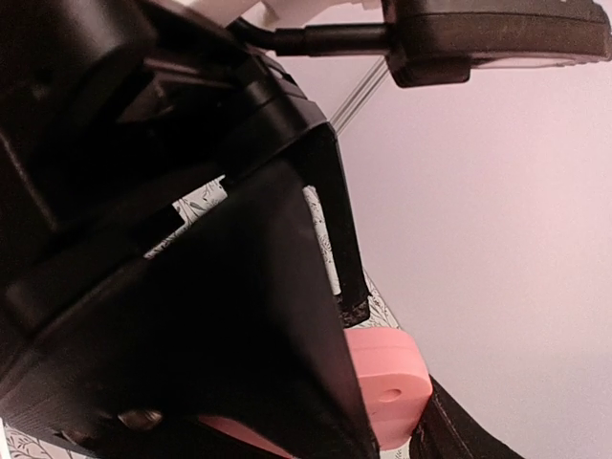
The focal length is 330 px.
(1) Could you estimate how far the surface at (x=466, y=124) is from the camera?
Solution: The surface at (x=466, y=124) sits about 58.3 centimeters away.
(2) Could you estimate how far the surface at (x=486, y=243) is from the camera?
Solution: The surface at (x=486, y=243) sits about 55.6 centimeters away.
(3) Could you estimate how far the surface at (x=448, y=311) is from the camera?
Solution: The surface at (x=448, y=311) sits about 60.2 centimeters away.
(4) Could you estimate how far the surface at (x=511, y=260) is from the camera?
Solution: The surface at (x=511, y=260) sits about 52.1 centimeters away.
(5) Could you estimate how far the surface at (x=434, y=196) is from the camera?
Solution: The surface at (x=434, y=196) sits about 63.3 centimeters away.
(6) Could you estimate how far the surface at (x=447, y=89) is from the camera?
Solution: The surface at (x=447, y=89) sits about 60.6 centimeters away.
